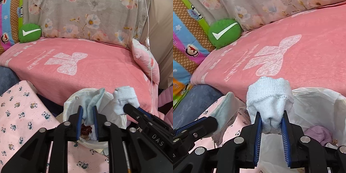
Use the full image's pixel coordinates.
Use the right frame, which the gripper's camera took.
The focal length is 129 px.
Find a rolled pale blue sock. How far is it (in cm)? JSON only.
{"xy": [270, 95], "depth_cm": 11.1}
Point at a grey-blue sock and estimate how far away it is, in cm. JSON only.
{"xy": [227, 107], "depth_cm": 15.6}
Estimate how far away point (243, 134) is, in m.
0.088
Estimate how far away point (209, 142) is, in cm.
39.7
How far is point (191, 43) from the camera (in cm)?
100.9
